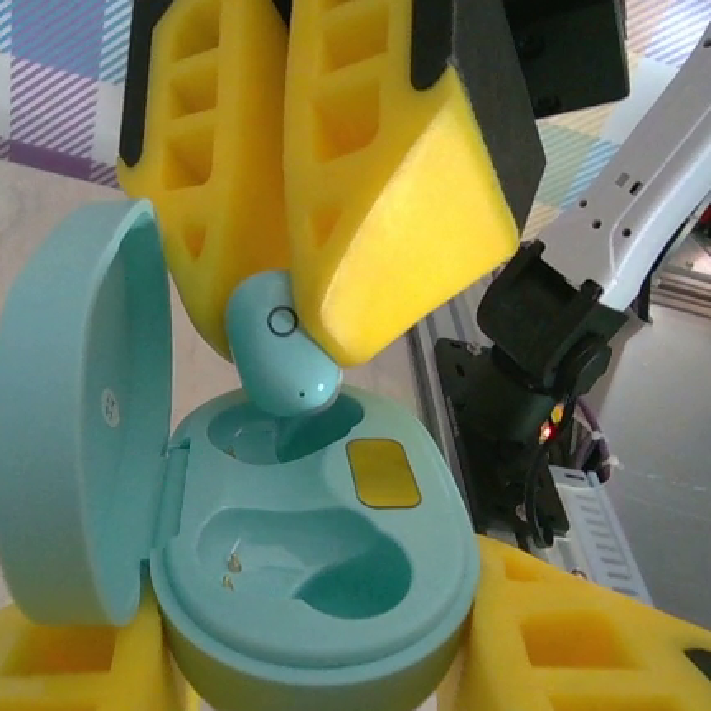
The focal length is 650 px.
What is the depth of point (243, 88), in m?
0.098
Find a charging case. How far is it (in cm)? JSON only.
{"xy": [306, 550], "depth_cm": 8.0}
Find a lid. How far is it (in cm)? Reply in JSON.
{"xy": [78, 418], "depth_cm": 5.6}
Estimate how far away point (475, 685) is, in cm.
6.3
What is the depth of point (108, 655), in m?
0.067
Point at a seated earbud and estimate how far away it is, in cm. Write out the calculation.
Pixel: (291, 376)
Edges: (241, 286), (310, 412)
Apparent size = √((310 − 241)² + (412 − 286)²) = 144 px
True size ≈ 2.0 cm
Depth = focal length × true size / apparent size = 650 × 2.0 / 144 = 9.0 cm
